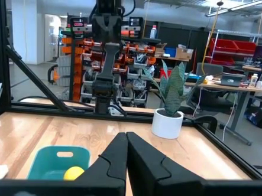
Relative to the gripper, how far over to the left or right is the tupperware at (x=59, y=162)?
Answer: left: 11.2 cm
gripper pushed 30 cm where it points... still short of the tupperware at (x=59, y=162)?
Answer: no
